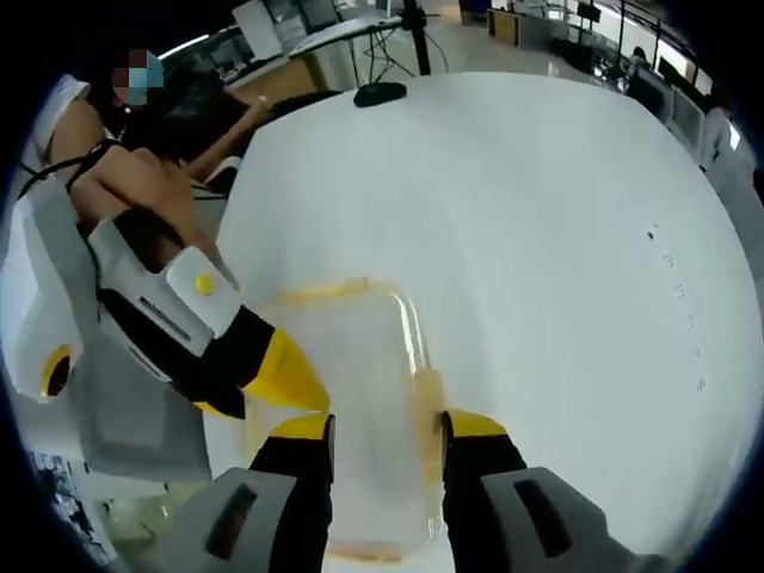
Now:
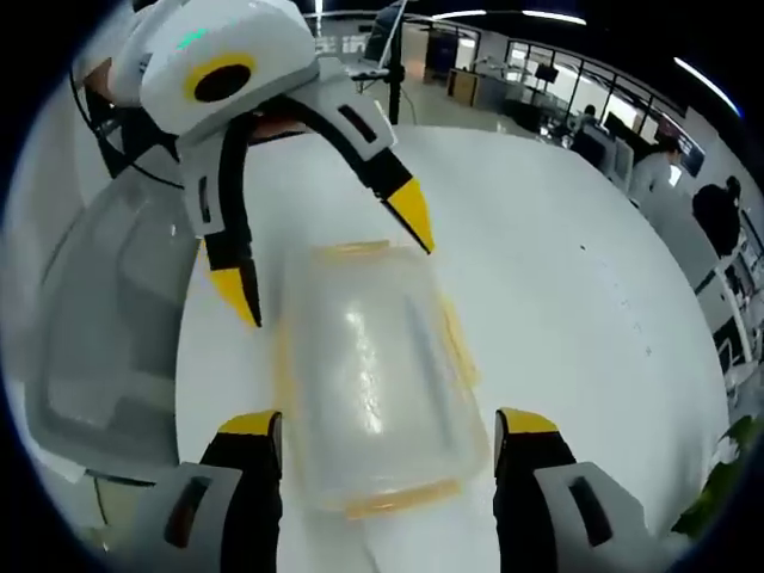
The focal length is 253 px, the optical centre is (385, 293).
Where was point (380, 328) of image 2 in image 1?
[378, 353]
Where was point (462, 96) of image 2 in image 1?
[505, 36]
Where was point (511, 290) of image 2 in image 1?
[550, 301]
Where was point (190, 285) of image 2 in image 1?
hidden
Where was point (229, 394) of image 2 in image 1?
hidden
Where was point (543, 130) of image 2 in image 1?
[597, 71]
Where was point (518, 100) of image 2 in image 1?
[565, 39]
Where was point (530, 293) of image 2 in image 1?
[575, 304]
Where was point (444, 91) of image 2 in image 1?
[486, 32]
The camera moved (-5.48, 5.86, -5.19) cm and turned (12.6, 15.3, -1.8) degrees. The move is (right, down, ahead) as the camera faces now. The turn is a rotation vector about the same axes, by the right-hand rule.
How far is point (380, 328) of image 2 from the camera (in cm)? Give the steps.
Same point in image 1: (378, 353)
Lens distortion: small
Corrected for the turn = (378, 353) rotated by (-12.6, -15.3, 1.8) degrees = (301, 420)
Disparity in y = 420 - 328 = 92 px
Pixels from centre = 420 - 293 = 127 px
Depth = (focal length * move down - pixels from centre * move ahead) / disparity = (253 * 5.86 - 127 * (-5.19)) / 92 = (1482.58 - (-659.13)) / 92 = 2141.71 / 92 = 23.3 cm
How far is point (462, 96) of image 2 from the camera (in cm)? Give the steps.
Same point in image 1: (505, 36)
Lens distortion: too large to triangulate
Depth ~ 345.4 cm
